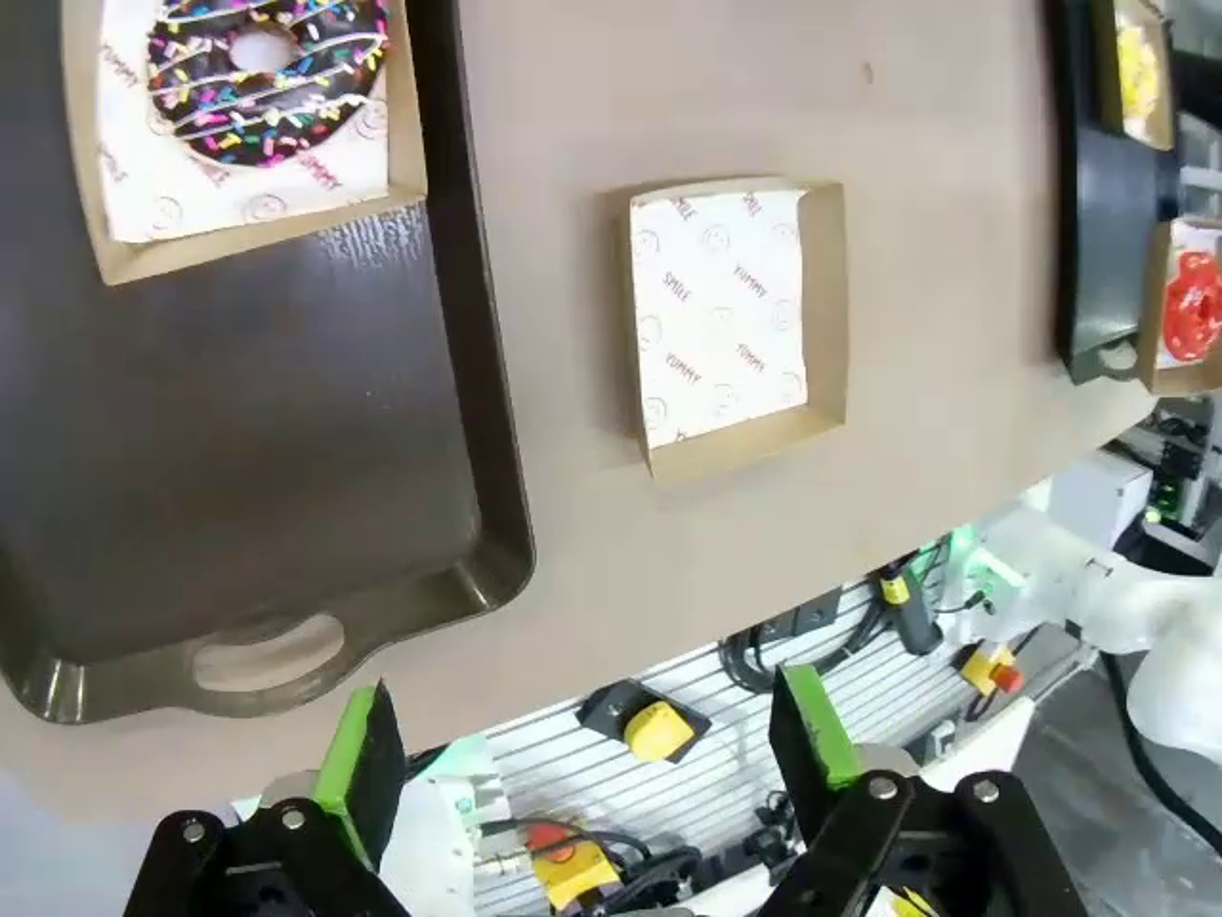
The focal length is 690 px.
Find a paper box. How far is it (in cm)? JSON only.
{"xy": [739, 276], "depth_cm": 36.0}
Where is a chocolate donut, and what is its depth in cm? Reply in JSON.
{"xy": [235, 115], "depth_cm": 19.7}
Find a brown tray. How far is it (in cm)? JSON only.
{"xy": [256, 444], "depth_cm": 28.2}
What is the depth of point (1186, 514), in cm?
189.1
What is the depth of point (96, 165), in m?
0.189
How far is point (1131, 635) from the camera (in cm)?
63.0
